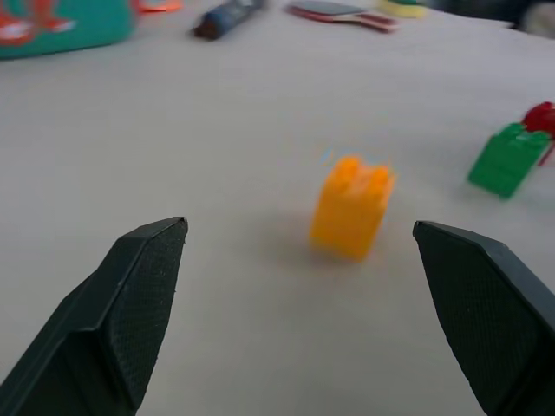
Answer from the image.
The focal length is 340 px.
Query: I'm wondering whether the green cube at pixel (513, 151) is less wide than 60 millimetres. Return a boolean.
Result: true
Query: Guess how far the green cube at pixel (513, 151) is from the lens. Use mm.
Result: 212
Query: From where this photo was taken, how far away is the yellow-orange cube at pixel (357, 190), in mm?
Result: 158
Query: Not the length, the width: how wide is the yellow-orange cube at pixel (357, 190), in mm?
Result: 30
